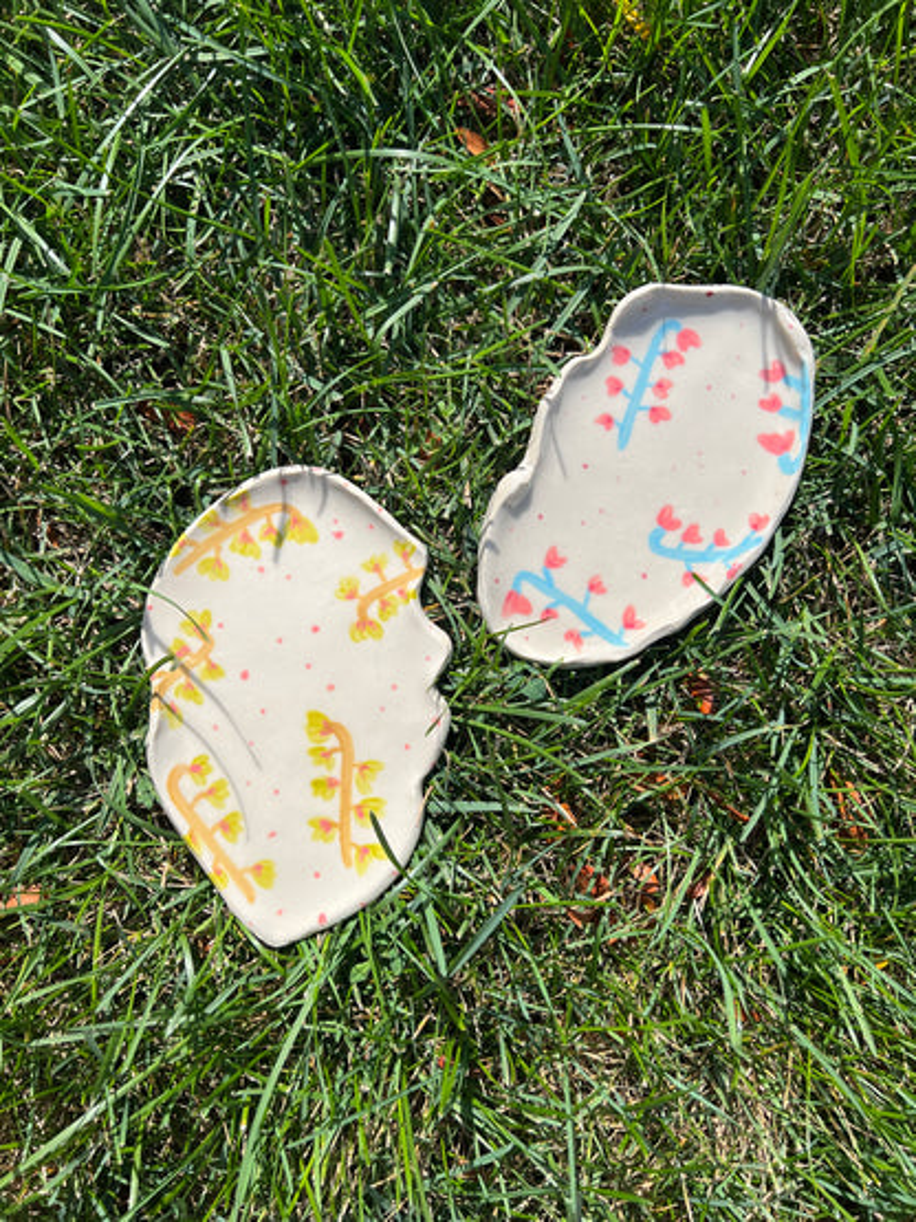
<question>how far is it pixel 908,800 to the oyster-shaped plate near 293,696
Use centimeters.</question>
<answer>Around 22 cm.</answer>
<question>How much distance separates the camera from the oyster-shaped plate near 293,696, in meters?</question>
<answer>0.49 m, roughly.</answer>
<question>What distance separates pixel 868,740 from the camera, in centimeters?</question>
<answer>51 cm from the camera.</answer>
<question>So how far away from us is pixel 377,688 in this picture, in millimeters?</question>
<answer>Depth: 487 mm.</answer>
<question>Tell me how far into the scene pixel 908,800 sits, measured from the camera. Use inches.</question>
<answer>Pixel 908,800 sits about 20 in away.</answer>
